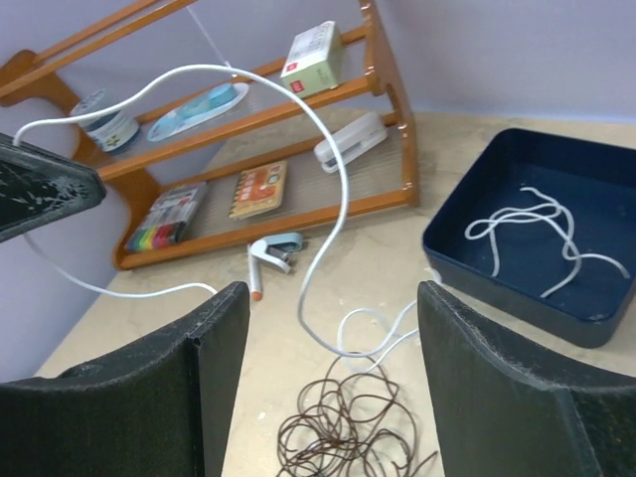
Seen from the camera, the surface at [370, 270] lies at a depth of 514 millimeters.
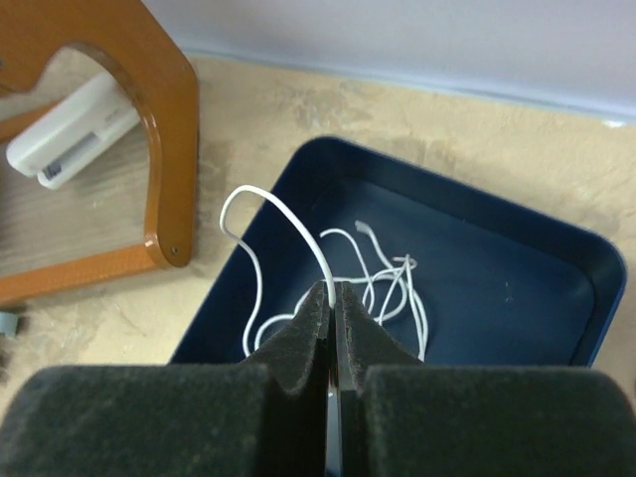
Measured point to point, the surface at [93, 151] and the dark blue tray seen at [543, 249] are 339 millimeters apart.
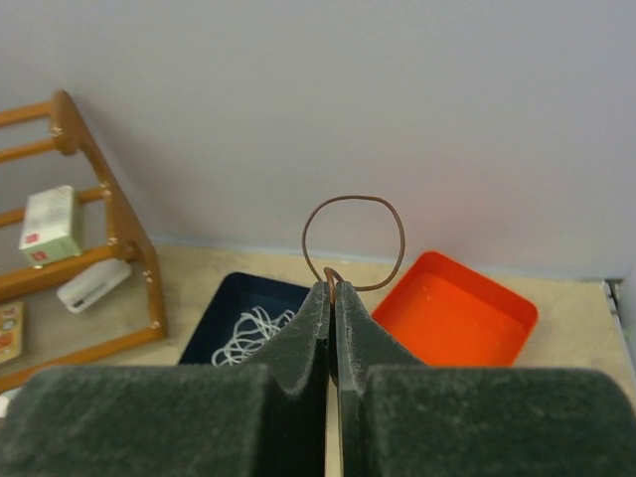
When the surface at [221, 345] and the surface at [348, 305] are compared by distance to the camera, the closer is the surface at [348, 305].
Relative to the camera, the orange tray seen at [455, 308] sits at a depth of 640 millimeters.
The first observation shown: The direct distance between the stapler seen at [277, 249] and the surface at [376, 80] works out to 248 millimeters.
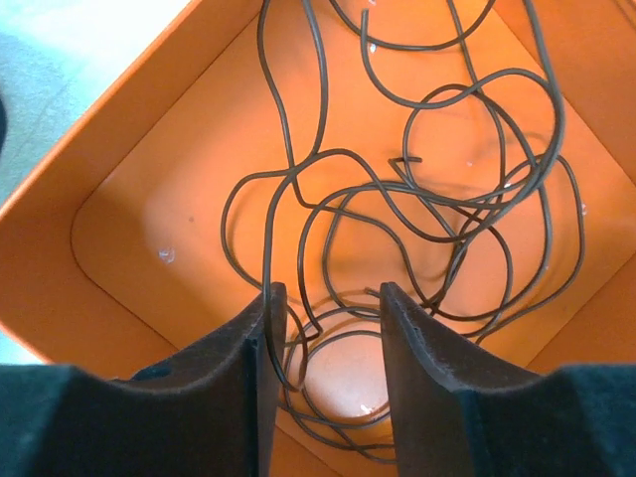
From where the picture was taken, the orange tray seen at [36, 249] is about 137 millimeters away.
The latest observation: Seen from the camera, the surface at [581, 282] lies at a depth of 187 millimeters.
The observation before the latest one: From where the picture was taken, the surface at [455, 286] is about 663 millimeters away.
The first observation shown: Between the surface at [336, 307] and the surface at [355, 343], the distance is 55 millimeters.
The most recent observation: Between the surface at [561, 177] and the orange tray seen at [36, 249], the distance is 198 millimeters.
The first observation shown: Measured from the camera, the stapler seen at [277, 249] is 578 millimeters away.
